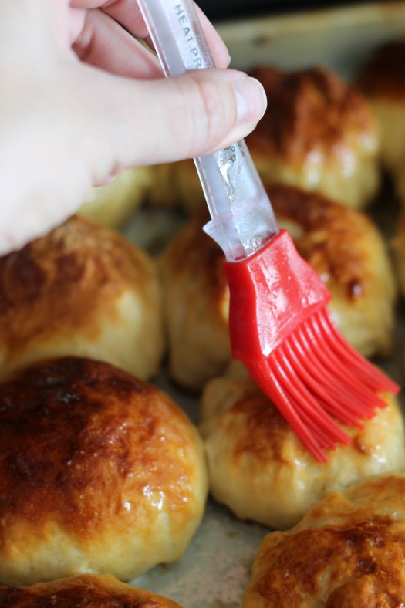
Question: which of the pretzel roll near column 316, row 242 and the brush bristle near column 320, row 383 does the camera see from farther away
Answer: the pretzel roll

Question: Let me check the distance from the red silicone brush head near column 299, row 346 to the pretzel roll near column 316, row 242.
Answer: ~0.076 metres

Question: What's the distance to the red silicone brush head from the camera position?
Answer: ~0.376 metres

